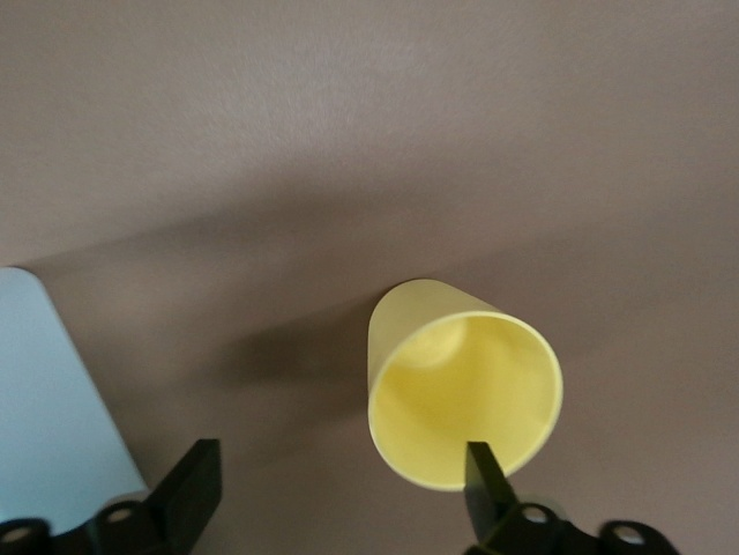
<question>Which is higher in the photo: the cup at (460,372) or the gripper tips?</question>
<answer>the cup at (460,372)</answer>
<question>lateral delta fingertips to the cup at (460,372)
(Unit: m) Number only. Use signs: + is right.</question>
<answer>0.057</answer>
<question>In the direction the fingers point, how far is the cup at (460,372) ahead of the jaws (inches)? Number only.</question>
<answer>3.1</answer>
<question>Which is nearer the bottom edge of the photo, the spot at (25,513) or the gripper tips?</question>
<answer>the spot at (25,513)</answer>
